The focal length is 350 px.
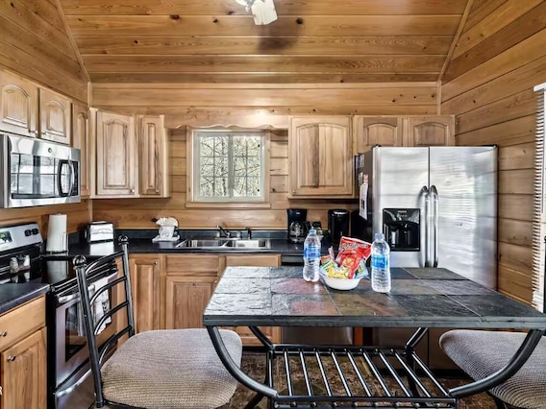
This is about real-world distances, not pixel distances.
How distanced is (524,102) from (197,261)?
2.57m

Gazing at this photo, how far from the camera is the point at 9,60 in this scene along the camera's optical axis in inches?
89.3

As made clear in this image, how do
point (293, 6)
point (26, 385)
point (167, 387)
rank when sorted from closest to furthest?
point (167, 387) → point (26, 385) → point (293, 6)

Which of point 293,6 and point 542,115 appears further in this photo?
point 293,6

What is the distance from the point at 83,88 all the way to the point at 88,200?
1.05m

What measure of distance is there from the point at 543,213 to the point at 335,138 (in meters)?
1.58

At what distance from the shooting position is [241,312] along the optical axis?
120 cm

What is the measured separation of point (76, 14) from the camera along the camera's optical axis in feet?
9.16

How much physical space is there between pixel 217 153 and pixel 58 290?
208cm

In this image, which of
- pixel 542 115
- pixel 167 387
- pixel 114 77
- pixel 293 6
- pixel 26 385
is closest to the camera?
pixel 167 387

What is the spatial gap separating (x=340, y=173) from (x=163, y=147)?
5.30 ft

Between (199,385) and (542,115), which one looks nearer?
(199,385)

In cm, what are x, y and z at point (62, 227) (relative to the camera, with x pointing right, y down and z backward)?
(-159, 17, -258)

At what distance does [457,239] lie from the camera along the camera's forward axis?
2.53 metres

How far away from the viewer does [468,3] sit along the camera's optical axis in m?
2.73

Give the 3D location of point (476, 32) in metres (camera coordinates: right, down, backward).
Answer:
(1.59, -1.35, -2.74)

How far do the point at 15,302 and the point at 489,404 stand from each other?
106 inches

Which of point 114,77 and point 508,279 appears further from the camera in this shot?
point 114,77

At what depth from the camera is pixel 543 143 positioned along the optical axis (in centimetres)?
213

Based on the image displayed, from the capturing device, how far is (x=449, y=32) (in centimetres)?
295

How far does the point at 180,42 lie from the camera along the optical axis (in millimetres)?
3012

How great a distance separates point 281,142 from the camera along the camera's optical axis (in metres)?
3.46

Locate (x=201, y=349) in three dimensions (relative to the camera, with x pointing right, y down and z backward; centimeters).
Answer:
(-31, 63, -148)
